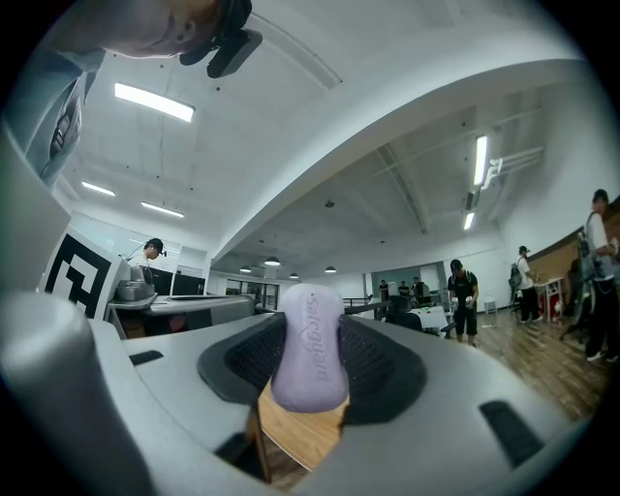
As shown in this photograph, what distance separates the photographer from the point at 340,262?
6513 millimetres

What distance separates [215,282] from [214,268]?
66.5 cm

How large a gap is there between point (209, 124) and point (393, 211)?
15.472 ft

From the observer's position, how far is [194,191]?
3.273 m

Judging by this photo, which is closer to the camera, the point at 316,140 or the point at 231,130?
the point at 316,140

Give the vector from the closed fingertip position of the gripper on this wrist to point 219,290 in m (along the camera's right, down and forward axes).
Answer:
(-4.336, 2.049, 5.973)

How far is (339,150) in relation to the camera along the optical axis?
3.165 ft

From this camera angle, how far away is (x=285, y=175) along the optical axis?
4.839ft

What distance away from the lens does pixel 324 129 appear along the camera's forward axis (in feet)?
3.774

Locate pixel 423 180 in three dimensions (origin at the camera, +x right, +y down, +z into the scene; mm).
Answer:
(2422, -1404, 2555)

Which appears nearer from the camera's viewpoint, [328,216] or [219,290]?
[328,216]

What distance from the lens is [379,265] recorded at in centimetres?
553.4

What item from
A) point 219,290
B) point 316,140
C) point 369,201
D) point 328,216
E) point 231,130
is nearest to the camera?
point 316,140

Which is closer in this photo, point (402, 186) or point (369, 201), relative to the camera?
point (402, 186)

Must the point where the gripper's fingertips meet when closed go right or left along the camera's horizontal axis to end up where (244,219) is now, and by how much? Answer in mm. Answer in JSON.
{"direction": "left", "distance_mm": 1088}

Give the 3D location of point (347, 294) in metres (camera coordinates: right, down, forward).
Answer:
(1.615, 2.241, 6.341)

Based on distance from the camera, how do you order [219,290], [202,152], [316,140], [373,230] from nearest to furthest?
[316,140] < [202,152] < [373,230] < [219,290]

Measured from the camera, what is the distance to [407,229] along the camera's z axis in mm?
4731

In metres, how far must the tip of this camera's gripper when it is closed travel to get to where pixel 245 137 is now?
2.980

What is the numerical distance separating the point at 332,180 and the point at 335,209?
1.062 m

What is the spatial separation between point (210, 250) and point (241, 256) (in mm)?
2383

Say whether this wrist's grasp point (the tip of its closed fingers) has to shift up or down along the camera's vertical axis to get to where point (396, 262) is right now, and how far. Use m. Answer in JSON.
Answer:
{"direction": "down", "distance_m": 0.583}

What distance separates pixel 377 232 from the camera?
16.789ft

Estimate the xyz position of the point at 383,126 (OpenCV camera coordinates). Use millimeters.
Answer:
(466, -778, 741)

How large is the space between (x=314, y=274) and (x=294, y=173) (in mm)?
6212

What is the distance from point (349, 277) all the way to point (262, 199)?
551.7cm

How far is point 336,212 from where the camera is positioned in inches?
159.23
